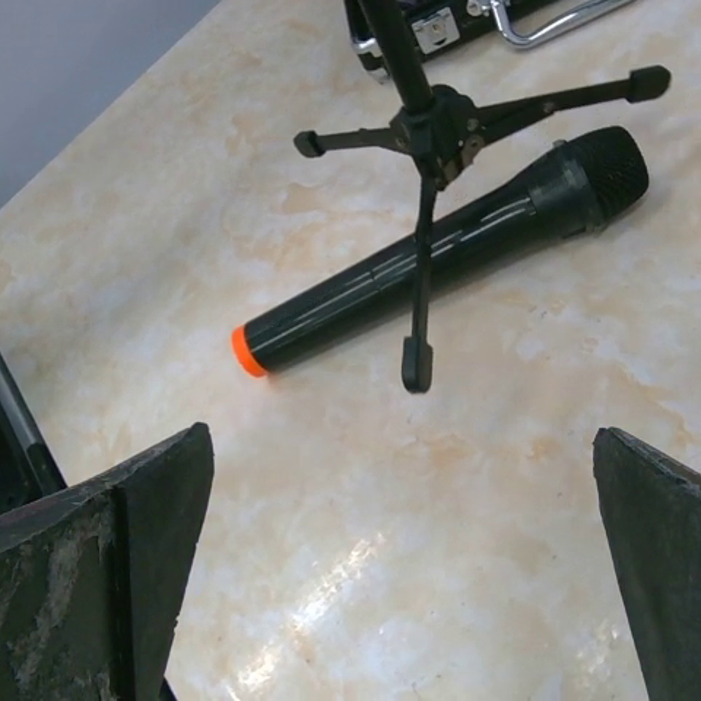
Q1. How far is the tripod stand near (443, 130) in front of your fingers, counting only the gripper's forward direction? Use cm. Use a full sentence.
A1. The remaining forward travel before the fingers are even with the tripod stand near (443, 130) is 17.0 cm.

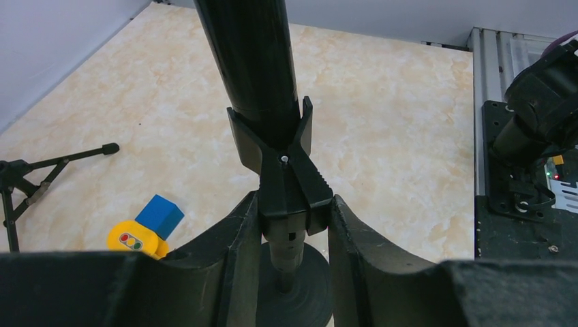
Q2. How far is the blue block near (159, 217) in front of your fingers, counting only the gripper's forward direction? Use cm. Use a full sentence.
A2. The remaining forward travel before the fingers are even with the blue block near (159, 217) is 9.0 cm.

